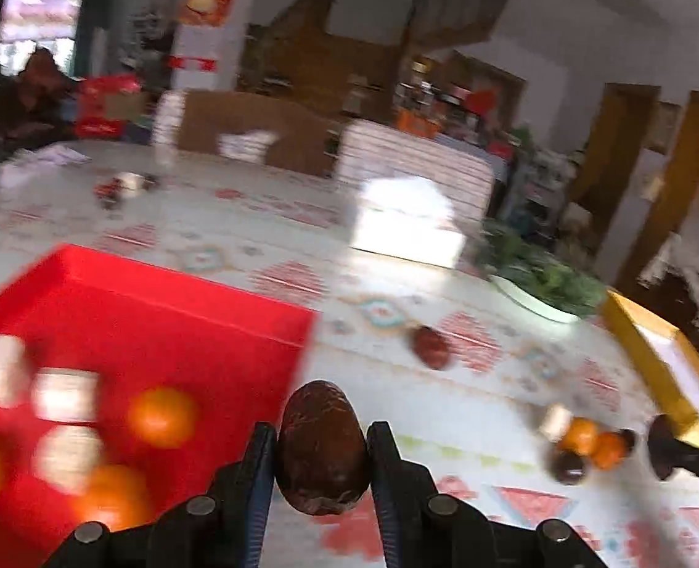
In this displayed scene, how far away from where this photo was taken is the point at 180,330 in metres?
0.255

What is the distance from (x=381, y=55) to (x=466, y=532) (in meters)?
4.422

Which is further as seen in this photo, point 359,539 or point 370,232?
point 370,232

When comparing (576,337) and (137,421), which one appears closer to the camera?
(137,421)

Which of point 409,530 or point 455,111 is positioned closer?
point 409,530

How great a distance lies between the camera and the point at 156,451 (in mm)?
167

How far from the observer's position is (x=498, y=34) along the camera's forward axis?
3730mm

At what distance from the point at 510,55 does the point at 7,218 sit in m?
5.109

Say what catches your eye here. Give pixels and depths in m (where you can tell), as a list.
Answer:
- long box (651,344)
- tray (201,313): 0.270 m
- table (447,412): 0.260 m
- date (322,449): 0.099 m

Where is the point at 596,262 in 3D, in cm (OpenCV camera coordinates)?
(218.3, -26.1, 283.6)

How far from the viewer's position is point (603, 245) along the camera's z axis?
2781 mm

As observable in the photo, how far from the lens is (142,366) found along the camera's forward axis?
0.704 feet

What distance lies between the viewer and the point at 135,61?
2.180 metres

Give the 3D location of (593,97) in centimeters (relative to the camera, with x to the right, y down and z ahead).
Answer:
(271.7, -216.9, 321.1)

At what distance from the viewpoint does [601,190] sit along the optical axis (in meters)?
2.974

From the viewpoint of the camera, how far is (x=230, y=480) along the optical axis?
0.082m

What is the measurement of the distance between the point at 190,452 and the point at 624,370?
51.8 centimetres

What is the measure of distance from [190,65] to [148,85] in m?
0.397
